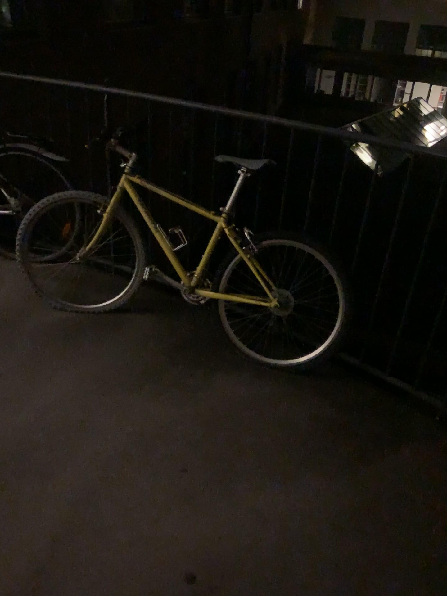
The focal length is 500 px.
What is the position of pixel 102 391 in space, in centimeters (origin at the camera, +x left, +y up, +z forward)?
(50, -41, 207)

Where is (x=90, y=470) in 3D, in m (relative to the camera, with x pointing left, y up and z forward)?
(0.45, -0.62, 1.72)

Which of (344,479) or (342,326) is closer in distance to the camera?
(344,479)

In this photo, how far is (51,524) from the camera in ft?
5.08

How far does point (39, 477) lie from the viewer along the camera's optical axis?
5.54 ft

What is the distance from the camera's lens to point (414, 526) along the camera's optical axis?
1.60 m

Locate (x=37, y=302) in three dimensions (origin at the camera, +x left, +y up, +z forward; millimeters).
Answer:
(976, -59, 2627)

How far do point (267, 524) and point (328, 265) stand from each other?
3.46 ft

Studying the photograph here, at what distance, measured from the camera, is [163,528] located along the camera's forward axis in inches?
61.0

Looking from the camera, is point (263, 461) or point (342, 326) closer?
point (263, 461)

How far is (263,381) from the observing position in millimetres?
2176

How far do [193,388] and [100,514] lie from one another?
67cm

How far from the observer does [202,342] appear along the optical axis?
2393mm

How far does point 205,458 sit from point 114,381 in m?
0.56

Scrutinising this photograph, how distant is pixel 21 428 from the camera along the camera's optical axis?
1.87m

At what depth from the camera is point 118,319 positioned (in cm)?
252

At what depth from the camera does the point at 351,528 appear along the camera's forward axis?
1.58 metres

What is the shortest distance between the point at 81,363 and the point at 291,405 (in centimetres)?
94

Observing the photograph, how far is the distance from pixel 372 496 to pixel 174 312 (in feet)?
4.33

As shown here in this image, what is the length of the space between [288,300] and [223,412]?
595mm
